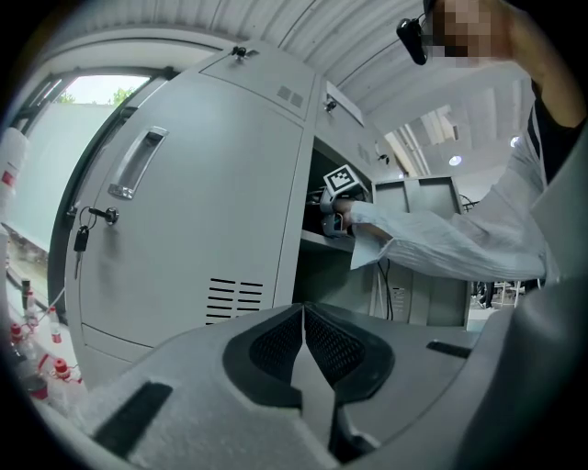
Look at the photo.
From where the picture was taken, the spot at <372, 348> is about 0.048 metres away.
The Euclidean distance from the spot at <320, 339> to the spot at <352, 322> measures 0.030 metres.
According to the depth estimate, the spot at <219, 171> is 0.160 metres from the camera.
